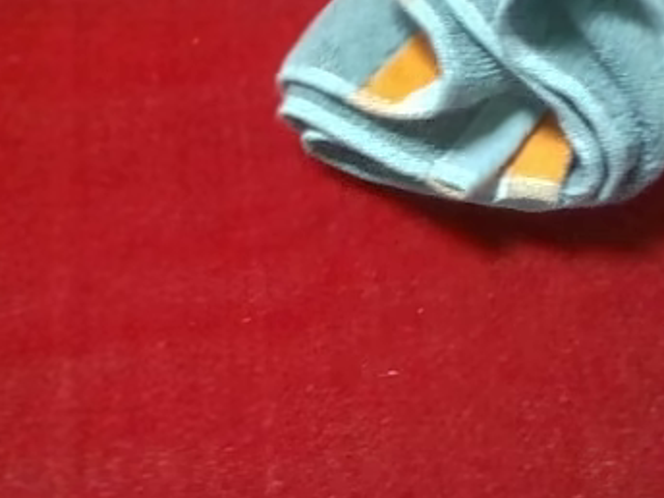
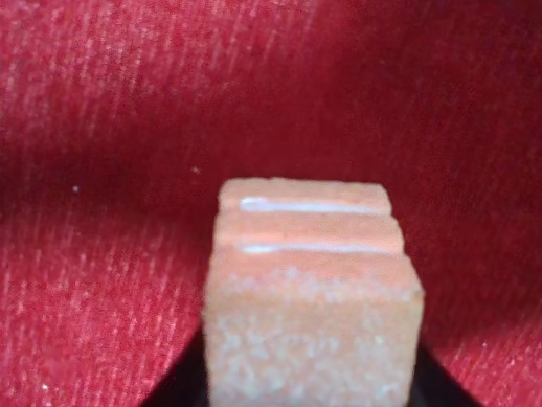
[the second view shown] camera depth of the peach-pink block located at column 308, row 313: 3.1 inches
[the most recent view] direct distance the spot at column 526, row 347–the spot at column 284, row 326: 2.8 inches
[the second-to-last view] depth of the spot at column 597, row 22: 13.8 inches
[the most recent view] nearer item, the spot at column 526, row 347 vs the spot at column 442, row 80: The spot at column 442, row 80
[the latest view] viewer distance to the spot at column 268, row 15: 3.9 inches
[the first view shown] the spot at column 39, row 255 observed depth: 15.4 inches
